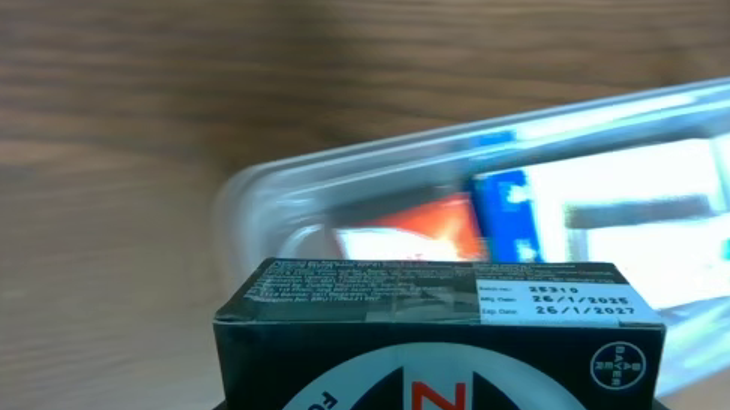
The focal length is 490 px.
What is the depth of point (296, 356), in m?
0.067
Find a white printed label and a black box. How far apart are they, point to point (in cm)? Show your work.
White printed label: at (518, 302), depth ~ 7.1 cm
Black box: at (439, 382), depth ~ 6.7 cm
Offset in the image plane ~ 1.6 cm
Depth offset = 7.1 - 6.7 = 0.4 cm
Straight-line distance = sqrt(offset in the image plane**2 + depth offset**2) = sqrt(1.6**2 + 0.4**2) = 1.6 cm
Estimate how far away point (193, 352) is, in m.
0.247
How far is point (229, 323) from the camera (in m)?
0.066
